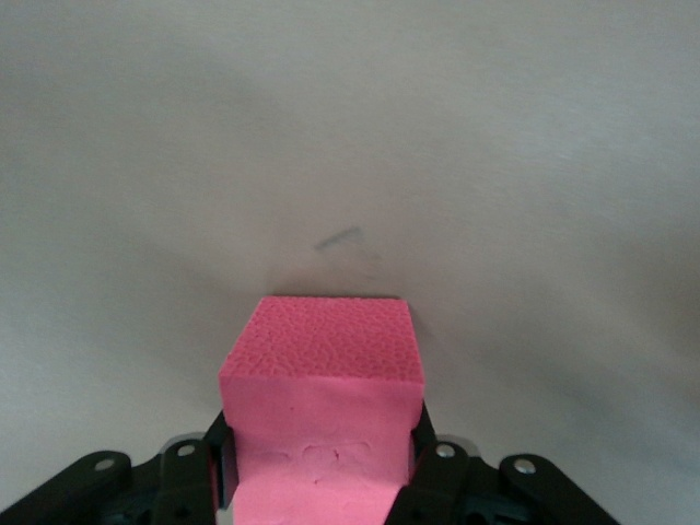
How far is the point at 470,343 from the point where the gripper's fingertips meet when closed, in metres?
0.070

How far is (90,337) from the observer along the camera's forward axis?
0.186m

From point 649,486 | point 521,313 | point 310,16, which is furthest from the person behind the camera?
point 649,486

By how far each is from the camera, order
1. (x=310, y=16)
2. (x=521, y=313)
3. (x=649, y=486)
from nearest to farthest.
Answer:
(x=310, y=16)
(x=521, y=313)
(x=649, y=486)

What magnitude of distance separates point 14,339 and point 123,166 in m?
0.097

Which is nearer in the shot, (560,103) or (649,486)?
(560,103)

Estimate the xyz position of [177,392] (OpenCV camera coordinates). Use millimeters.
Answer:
(-81, 57, 194)

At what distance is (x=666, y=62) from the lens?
0.150m

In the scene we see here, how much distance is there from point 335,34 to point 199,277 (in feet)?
0.354

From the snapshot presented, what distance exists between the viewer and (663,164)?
0.525 feet

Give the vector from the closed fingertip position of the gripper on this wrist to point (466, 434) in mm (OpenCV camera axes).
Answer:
(63, 16, 33)

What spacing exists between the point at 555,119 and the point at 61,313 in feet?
0.712

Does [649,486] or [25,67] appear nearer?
[25,67]

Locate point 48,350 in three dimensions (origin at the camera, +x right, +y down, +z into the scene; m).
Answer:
(-0.137, 0.037, 0.189)

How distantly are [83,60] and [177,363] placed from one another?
125 millimetres

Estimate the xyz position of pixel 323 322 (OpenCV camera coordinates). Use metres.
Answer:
(-0.011, 0.020, 0.155)

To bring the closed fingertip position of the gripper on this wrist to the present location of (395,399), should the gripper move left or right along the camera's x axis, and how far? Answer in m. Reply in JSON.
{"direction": "right", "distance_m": 0.023}

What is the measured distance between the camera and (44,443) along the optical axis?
0.204 metres

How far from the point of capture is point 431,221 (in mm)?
168

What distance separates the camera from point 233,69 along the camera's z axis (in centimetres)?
15.3

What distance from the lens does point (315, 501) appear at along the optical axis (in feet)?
0.461

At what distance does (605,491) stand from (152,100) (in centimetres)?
26.8

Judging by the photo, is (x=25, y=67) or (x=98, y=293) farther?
(x=98, y=293)

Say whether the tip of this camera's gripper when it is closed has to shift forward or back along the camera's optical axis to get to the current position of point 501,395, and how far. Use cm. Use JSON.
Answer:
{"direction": "forward", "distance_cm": 2.7}

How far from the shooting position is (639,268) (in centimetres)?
17.3

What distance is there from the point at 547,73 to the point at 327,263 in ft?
0.353

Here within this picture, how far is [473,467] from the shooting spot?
4.50 inches
